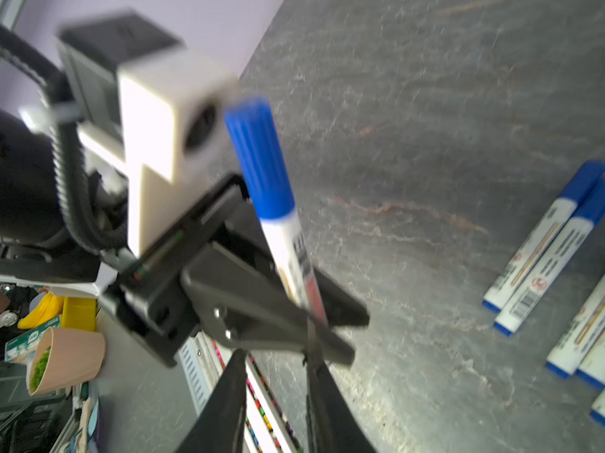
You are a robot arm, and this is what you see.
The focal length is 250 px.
Q1. Which way should a wrist camera swing, left or right, to re-center its view from the blue cap seen at 249,118 to the small cap seen at 551,367?
A1. right

Q2. From the camera's view, which side of the blue cap seen at 249,118 should I push, right or left, to slide it toward the small cap seen at 551,367?
A2. left

Q3. If the photo is rotated 90 degrees clockwise, which ends up farther right: the small cap seen at 551,367 or the blue cap seen at 249,118?
A3. the blue cap

